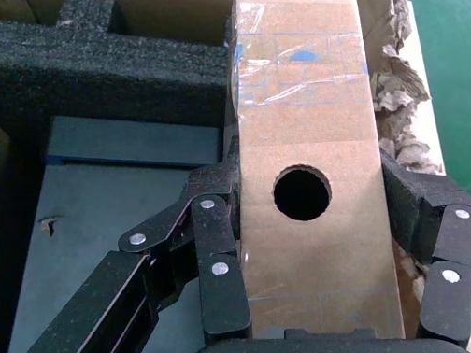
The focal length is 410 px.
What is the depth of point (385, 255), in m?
0.136
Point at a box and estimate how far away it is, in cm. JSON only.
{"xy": [317, 251], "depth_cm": 13.3}
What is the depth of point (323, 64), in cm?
15.5
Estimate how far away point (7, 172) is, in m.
0.403
